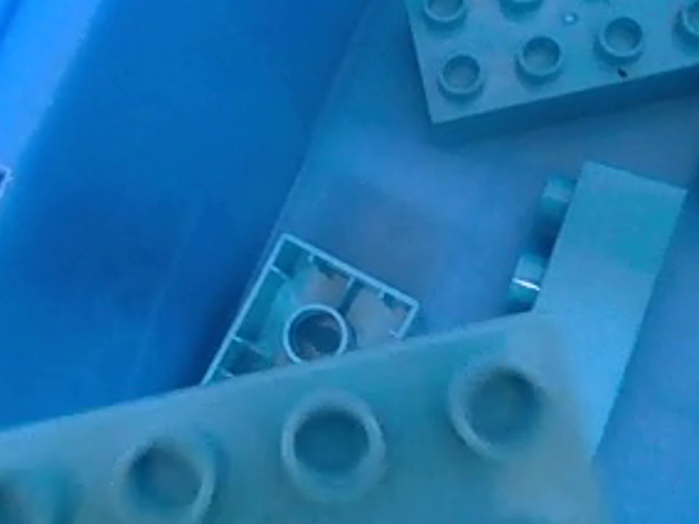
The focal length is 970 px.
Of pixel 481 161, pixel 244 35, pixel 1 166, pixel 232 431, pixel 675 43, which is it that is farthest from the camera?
pixel 481 161

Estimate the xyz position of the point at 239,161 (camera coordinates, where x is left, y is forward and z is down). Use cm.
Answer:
(2.1, 18.6, -1.9)

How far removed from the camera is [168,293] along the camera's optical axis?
179 millimetres

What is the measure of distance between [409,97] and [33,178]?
120 millimetres

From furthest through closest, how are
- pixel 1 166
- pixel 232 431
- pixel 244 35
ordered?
pixel 244 35, pixel 1 166, pixel 232 431

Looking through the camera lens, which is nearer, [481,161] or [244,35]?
[244,35]

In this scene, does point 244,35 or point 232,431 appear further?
point 244,35

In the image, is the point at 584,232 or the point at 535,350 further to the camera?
the point at 584,232

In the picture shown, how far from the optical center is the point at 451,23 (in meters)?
0.202

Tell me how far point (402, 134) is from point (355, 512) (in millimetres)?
145

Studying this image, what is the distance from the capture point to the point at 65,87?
4.63 inches

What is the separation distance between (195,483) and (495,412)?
0.028 metres

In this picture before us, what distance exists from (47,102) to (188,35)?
33 mm

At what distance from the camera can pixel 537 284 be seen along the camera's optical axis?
0.186 metres

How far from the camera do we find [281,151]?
206mm

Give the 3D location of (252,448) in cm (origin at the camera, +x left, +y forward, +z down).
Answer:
(0.9, 8.6, 1.7)

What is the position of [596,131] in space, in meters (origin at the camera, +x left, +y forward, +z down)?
(-0.053, 0.216, -0.029)

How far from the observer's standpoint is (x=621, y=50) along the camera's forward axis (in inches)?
7.83

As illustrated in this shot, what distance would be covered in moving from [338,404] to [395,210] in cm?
13.6

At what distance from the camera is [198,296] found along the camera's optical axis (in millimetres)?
194

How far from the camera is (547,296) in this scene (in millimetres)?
182

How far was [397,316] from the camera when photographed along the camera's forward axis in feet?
0.657

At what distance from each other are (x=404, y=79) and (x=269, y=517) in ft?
0.500
